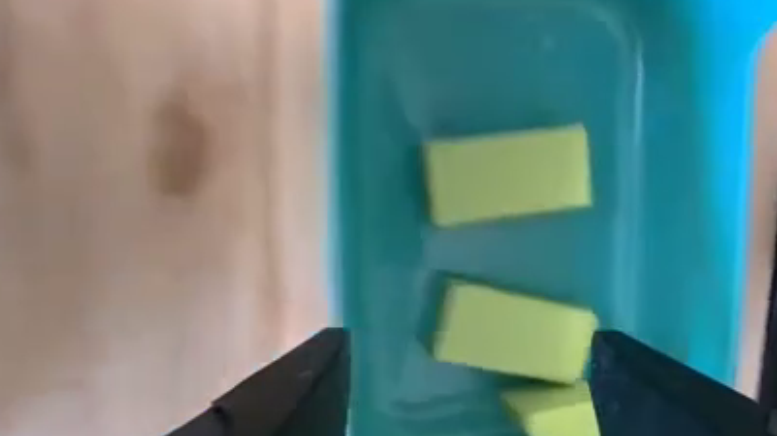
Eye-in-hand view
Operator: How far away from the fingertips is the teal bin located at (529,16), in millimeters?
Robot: Approx. 164 millimeters.
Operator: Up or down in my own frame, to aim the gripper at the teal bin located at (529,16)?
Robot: Up.
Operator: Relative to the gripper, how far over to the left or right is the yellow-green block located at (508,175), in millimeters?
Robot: Right: 19 millimeters.
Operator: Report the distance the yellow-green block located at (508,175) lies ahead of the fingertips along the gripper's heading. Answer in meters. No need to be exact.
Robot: Approx. 0.12 meters.
